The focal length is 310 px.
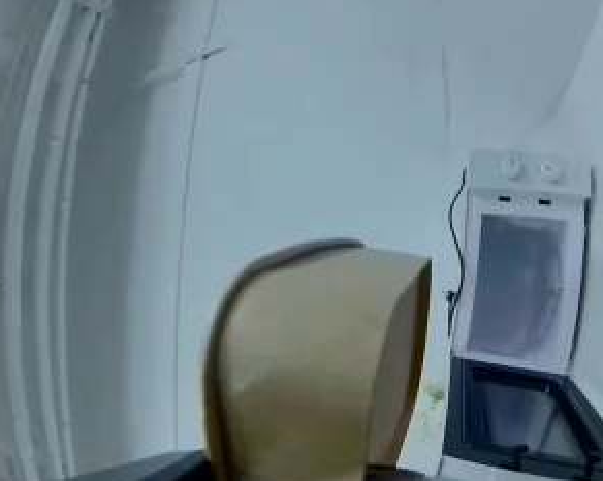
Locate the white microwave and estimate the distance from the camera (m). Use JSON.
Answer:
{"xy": [525, 275], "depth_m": 0.599}

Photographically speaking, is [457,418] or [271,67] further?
[271,67]

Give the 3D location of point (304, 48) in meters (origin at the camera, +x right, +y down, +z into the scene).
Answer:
(0.023, -0.861, 1.340)

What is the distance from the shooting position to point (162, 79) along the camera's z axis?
1827 millimetres

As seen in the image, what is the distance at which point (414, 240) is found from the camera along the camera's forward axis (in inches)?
40.51

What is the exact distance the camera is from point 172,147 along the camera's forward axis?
1677 millimetres

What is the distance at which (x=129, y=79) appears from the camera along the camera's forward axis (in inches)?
80.32

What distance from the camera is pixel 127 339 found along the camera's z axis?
5.644 ft

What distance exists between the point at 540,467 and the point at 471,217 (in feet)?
1.757

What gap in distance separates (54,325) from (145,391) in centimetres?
67.4

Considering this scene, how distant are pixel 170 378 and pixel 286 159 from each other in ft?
4.194

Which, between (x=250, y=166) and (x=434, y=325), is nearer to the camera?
(x=434, y=325)

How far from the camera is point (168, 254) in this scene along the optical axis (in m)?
1.593

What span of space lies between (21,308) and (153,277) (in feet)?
2.538

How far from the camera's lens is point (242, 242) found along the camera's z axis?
1.361 meters

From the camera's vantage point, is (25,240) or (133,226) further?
(133,226)

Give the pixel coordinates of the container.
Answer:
(306, 393)

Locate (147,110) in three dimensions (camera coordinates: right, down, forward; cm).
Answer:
(-96.0, -86.6, 185.9)

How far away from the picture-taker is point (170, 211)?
1.618 meters
